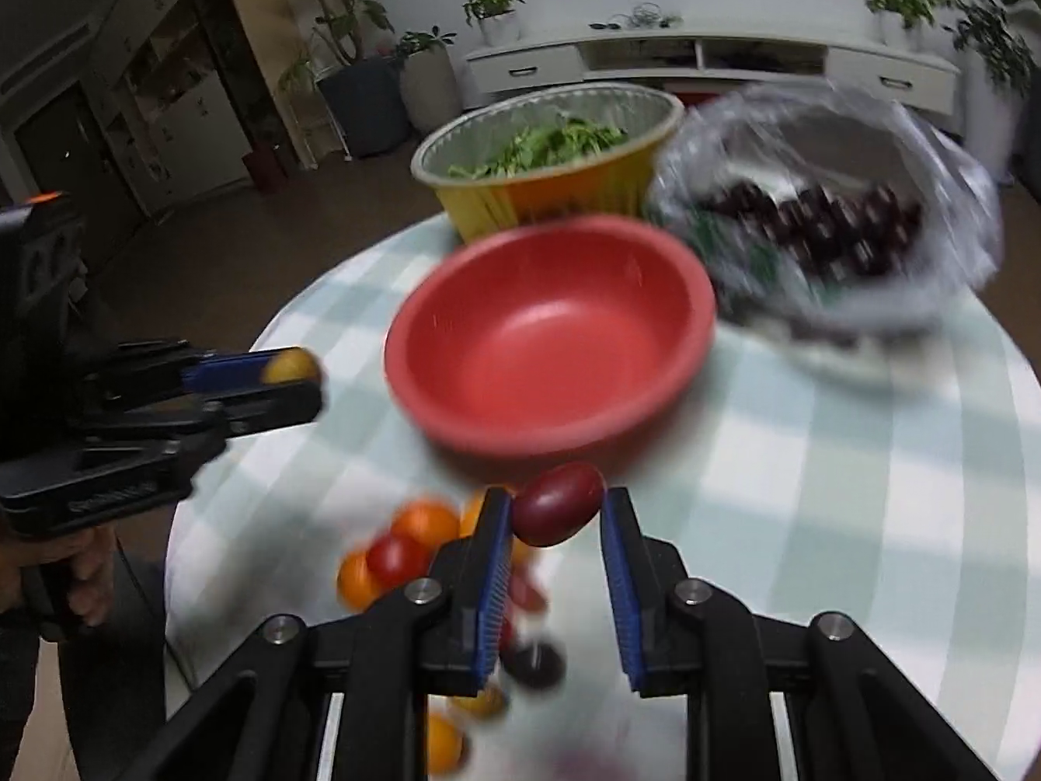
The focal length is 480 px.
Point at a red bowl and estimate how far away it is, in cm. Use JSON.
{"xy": [546, 338], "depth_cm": 33.6}
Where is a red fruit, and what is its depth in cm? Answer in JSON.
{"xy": [399, 559], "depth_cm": 19.1}
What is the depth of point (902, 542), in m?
0.188
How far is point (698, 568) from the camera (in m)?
0.211
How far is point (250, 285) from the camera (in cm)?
164.8
